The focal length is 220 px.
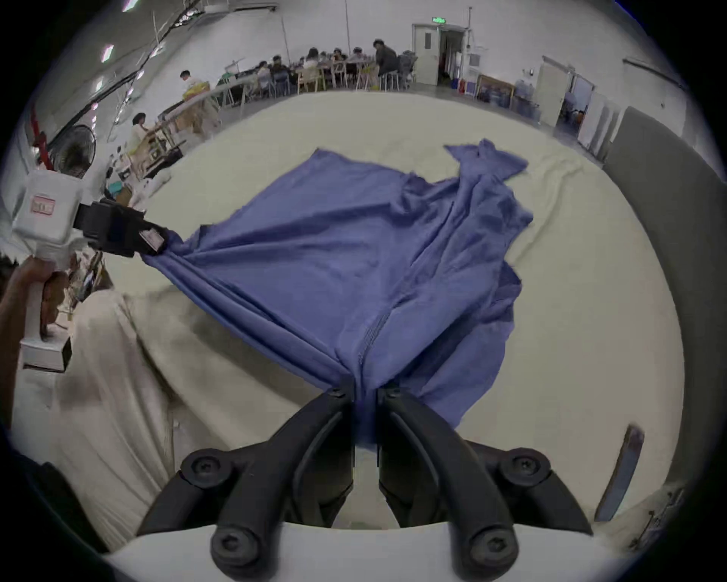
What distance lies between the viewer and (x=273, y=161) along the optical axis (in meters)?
0.403

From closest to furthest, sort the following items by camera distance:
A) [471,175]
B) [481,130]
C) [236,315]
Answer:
[236,315] < [471,175] < [481,130]

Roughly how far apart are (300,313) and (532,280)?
28.2cm

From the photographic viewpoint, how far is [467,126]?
1.663 ft

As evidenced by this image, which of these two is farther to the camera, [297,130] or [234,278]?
[297,130]

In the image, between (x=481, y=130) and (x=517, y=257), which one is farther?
(x=481, y=130)

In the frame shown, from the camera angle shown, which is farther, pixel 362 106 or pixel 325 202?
pixel 362 106

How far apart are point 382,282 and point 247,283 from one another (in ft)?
0.379

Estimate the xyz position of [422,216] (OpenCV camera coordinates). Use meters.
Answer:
(0.056, -0.071, 0.193)

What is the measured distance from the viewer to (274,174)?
1.200 ft

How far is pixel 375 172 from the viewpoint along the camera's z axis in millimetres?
246

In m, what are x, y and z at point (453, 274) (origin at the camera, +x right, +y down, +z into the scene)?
(0.069, -0.013, 0.157)

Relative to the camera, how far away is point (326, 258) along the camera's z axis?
0.585ft

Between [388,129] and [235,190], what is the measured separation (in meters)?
0.409

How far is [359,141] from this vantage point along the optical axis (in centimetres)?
42.0

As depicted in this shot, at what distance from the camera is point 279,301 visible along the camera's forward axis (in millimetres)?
162

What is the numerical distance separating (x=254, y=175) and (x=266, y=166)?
39 mm

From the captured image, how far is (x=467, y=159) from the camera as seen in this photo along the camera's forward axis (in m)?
0.360

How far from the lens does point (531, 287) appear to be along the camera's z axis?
22.5 cm

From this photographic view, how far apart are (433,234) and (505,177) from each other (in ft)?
1.054

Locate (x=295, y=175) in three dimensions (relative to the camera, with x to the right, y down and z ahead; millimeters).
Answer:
(-93, -158, 259)

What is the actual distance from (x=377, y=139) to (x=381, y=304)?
0.455 m

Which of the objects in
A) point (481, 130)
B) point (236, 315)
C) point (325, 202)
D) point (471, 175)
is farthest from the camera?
point (481, 130)
